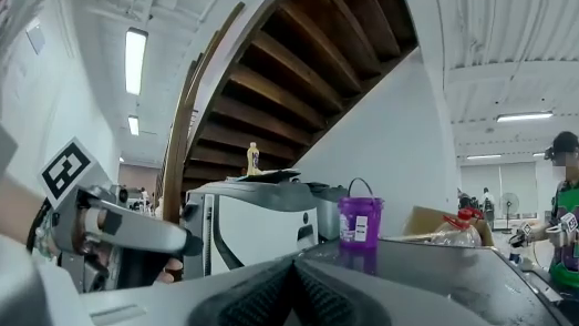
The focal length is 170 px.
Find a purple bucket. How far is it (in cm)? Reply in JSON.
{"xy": [360, 213], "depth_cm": 52.2}
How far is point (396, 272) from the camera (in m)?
0.324
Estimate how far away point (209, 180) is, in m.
1.729
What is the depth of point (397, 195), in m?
1.399
